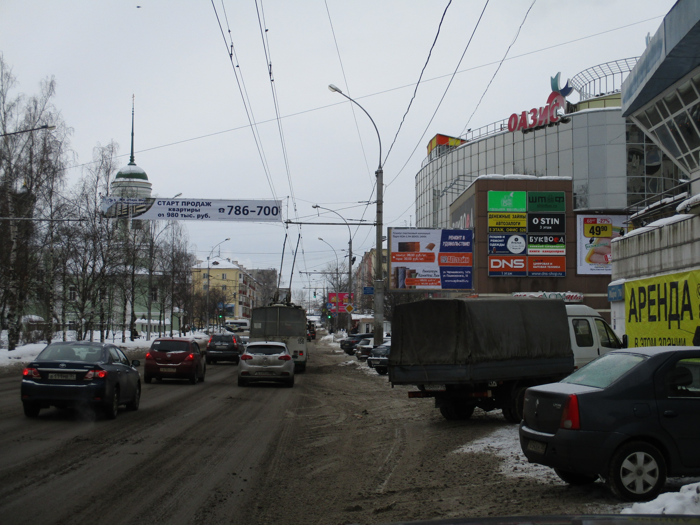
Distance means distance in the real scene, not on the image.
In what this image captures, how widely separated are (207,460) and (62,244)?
31783mm

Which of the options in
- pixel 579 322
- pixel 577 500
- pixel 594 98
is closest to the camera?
pixel 577 500

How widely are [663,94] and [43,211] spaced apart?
98.2 feet

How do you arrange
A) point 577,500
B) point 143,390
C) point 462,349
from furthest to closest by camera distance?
point 143,390 > point 462,349 > point 577,500

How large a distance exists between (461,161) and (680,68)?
168ft

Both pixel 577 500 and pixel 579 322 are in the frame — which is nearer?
pixel 577 500

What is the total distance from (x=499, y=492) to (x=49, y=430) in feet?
24.5

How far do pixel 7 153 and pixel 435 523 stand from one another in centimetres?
3607

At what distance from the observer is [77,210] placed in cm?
3744

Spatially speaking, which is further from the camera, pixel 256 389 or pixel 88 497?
pixel 256 389

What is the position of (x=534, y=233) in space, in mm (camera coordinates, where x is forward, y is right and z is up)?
(46438, 13288, 2110)

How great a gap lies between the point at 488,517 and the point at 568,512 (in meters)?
2.57

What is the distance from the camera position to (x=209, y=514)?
5.83m

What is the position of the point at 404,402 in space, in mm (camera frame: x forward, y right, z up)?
(16906, 1442, -3670)

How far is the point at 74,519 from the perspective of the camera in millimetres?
5516

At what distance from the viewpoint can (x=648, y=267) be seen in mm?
20969

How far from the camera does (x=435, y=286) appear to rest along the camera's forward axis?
37.3 metres

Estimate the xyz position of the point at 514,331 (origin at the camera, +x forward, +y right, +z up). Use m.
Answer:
(12.60, 3.23, -1.36)

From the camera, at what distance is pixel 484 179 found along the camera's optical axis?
4756cm

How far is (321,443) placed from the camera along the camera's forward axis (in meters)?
10.2

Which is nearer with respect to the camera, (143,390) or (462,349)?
(462,349)

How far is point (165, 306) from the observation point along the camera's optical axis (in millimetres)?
67562

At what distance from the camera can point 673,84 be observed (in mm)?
20000
